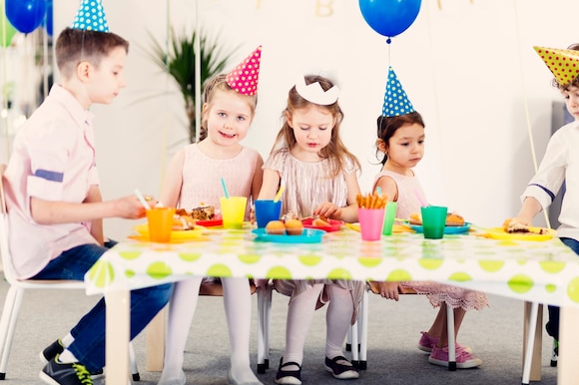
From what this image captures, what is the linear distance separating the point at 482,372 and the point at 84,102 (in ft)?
5.05

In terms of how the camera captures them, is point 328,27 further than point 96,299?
Yes

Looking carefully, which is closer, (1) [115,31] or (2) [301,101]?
(2) [301,101]

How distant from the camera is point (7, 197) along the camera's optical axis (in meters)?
2.25

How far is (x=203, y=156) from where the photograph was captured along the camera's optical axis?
2.88 metres

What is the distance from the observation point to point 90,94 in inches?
92.9

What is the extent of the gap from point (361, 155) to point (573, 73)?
280 centimetres

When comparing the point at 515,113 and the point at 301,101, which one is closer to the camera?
the point at 301,101

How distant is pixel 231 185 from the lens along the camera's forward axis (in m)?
2.86

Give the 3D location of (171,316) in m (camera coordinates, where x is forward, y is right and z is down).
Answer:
(2.41, -0.34, 0.35)

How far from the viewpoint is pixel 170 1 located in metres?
5.17

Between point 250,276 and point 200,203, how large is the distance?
79cm

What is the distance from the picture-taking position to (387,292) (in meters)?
2.56

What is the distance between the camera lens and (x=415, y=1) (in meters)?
3.51

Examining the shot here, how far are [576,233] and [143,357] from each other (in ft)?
4.94

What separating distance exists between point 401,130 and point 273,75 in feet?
7.76

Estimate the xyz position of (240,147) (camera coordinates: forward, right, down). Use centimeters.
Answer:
(291, -17, -16)

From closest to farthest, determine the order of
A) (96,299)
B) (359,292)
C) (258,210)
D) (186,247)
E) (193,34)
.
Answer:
(186,247), (258,210), (359,292), (96,299), (193,34)

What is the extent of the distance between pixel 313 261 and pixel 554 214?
3.74 meters

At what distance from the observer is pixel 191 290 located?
241 cm

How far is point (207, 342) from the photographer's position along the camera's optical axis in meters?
3.23

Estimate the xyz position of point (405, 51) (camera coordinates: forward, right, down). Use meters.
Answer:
(5.27, 0.72, -0.88)

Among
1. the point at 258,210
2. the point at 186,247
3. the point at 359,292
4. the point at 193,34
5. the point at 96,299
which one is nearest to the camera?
the point at 186,247
